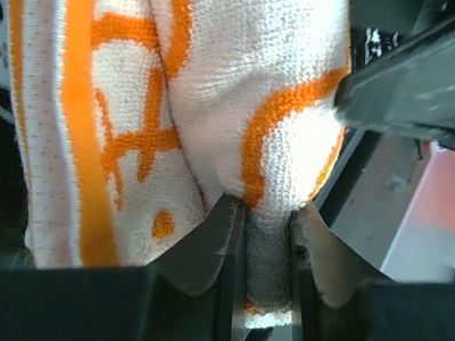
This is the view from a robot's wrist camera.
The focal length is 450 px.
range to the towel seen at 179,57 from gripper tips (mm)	59
